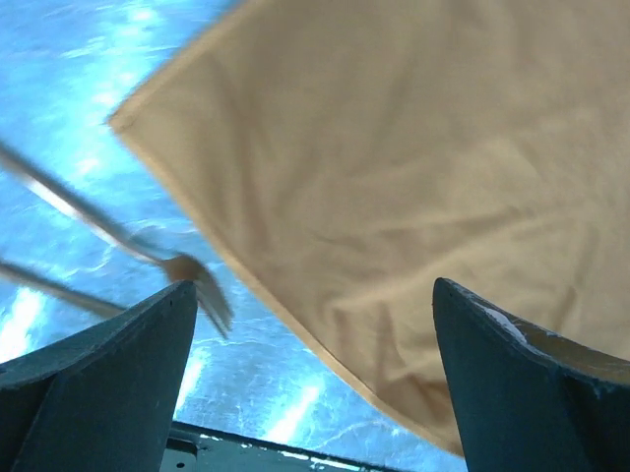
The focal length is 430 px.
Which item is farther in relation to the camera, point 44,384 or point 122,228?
point 122,228

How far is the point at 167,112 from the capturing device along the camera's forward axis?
219 mm

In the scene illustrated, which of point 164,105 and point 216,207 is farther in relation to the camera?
point 216,207

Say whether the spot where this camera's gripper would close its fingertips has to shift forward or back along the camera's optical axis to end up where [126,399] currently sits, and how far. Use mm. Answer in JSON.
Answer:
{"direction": "back", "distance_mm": 54}

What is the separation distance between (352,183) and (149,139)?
117 mm

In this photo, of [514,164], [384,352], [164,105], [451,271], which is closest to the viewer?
[164,105]

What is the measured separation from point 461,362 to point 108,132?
0.649 feet

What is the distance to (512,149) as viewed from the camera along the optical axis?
271mm

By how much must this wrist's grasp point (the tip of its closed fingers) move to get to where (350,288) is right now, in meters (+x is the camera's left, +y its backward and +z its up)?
(-0.026, -0.144, -0.017)

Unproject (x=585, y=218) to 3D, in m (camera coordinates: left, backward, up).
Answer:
(-0.198, -0.309, 0.013)

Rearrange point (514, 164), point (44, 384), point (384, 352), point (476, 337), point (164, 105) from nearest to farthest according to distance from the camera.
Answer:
point (44, 384) → point (476, 337) → point (164, 105) → point (514, 164) → point (384, 352)

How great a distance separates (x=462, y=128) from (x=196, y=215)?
167mm

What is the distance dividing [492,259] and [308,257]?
5.40 inches

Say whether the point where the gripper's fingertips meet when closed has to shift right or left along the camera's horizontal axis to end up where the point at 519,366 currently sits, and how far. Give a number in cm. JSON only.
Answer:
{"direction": "right", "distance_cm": 4.2}

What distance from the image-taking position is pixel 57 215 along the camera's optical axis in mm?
231

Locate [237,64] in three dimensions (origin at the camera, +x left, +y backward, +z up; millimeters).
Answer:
(39, -216, 87)

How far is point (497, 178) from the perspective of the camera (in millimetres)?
278

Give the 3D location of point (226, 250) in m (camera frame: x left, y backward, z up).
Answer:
(0.054, -0.261, -0.009)

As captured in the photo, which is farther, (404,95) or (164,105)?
(404,95)

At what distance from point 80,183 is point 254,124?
0.10m

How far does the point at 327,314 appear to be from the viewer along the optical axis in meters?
0.30

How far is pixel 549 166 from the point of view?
0.927 feet

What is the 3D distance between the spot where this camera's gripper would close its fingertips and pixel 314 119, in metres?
0.12

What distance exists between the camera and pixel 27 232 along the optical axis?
23.1 cm

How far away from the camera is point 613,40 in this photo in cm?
25.2

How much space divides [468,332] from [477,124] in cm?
18.2

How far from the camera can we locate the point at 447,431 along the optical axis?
1.226 feet
